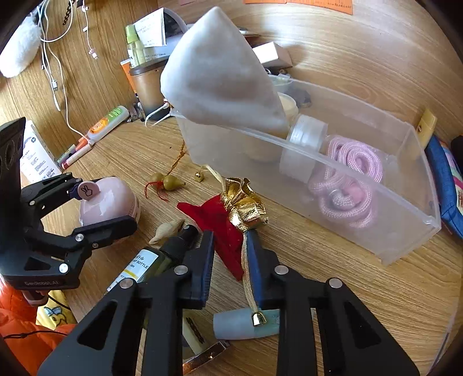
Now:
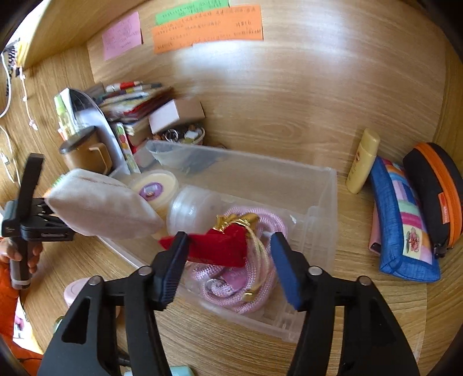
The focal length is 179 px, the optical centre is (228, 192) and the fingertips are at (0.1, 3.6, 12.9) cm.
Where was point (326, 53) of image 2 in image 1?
[401, 40]
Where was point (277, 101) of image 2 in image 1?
[359, 67]
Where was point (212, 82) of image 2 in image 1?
[301, 38]
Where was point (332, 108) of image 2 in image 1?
[401, 84]
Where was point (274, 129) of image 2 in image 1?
[354, 89]
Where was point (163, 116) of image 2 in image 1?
[259, 54]
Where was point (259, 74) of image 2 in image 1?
[346, 41]
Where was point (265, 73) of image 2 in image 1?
[352, 41]
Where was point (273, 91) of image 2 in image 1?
[357, 58]
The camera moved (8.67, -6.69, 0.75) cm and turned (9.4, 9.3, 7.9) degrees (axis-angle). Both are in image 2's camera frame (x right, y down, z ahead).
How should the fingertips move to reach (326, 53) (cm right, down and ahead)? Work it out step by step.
In image 1: (401, 40)
Lens distortion: too large to triangulate
Estimated depth ≈ 16.4 cm
Right of the camera ≈ 13.6 cm
Down from the camera ≈ -19.4 cm
From the fingertips = (right, down, depth) - fingertips = (13.6, -19.4, 16.4) - (0.1, 3.6, 12.9) = (13.5, -23.0, 3.5) cm
Between the fingers? no
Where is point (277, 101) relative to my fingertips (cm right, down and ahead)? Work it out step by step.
In image 1: (359, 67)
Lens distortion: too large to triangulate
Estimated depth ≈ 24.9 cm
Right of the camera ≈ 7.6 cm
Down from the camera ≈ -14.3 cm
From the fingertips = (right, down, depth) - fingertips = (7.6, -14.3, 24.9) - (0.1, 3.6, 12.9) = (7.5, -17.9, 12.0) cm
Between the fingers? no
